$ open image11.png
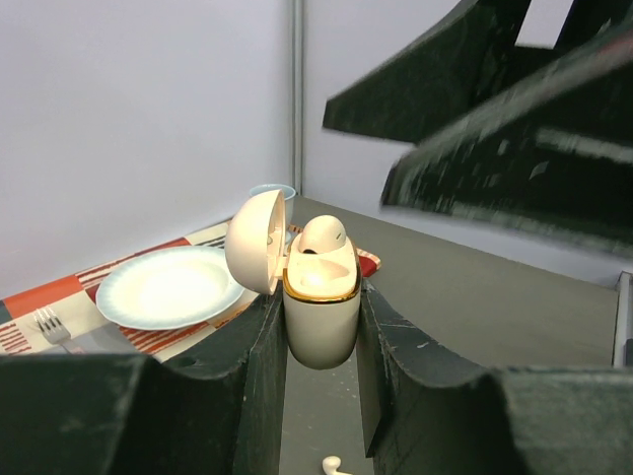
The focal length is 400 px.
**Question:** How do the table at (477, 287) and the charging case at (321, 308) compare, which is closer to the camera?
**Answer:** the charging case

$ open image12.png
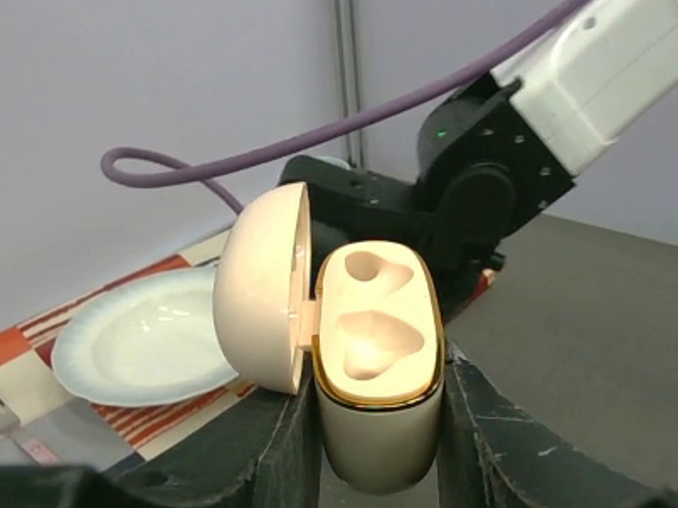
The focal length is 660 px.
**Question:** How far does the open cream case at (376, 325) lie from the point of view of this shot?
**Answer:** about 11.7 centimeters

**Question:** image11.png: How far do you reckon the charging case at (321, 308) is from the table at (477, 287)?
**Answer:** about 60.0 centimeters

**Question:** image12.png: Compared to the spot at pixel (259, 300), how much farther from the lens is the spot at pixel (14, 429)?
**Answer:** about 46.2 centimeters

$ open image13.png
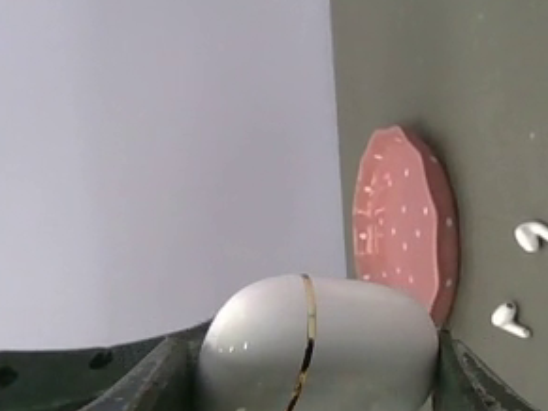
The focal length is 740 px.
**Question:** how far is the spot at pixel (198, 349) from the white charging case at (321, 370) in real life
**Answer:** about 2.3 centimeters

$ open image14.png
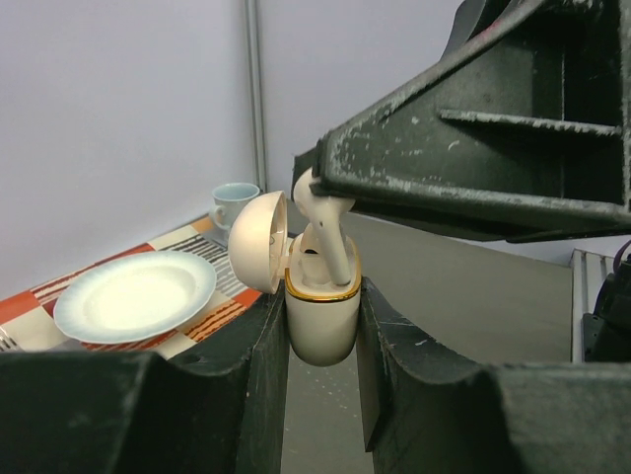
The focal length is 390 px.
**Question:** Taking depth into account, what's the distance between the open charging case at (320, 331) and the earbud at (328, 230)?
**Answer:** about 3.0 centimeters

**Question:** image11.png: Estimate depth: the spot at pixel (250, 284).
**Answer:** about 10.7 centimeters

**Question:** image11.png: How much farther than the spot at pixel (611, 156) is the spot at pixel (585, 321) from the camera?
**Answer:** about 47.7 centimeters

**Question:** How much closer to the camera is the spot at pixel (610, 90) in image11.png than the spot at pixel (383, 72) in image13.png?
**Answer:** 61.7 centimeters

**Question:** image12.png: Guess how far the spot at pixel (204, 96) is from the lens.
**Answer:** about 83.4 centimeters

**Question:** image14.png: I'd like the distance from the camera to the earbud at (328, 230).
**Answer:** about 9.7 centimeters

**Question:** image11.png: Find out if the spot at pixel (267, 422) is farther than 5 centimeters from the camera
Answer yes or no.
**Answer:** yes

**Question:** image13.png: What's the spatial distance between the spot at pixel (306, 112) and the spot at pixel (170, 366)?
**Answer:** about 78.6 centimeters

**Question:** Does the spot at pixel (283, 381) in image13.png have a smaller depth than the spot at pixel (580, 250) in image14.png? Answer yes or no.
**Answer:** yes

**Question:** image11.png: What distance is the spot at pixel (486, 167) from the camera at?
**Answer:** about 9.1 centimeters

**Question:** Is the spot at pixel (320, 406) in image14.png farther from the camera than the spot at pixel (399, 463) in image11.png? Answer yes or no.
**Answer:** yes

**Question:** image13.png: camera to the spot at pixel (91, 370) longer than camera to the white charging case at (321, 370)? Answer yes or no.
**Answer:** yes

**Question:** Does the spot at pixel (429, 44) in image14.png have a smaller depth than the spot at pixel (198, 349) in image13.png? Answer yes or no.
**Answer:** no

